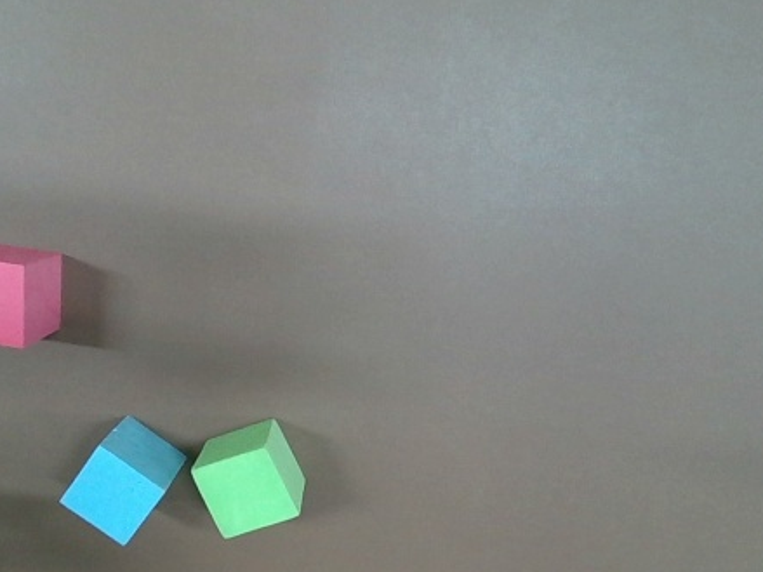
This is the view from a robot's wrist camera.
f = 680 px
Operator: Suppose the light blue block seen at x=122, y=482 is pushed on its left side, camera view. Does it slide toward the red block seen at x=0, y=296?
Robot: no
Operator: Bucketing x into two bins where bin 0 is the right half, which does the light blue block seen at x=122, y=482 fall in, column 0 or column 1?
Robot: column 1
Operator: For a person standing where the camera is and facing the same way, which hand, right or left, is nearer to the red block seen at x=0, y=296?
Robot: left
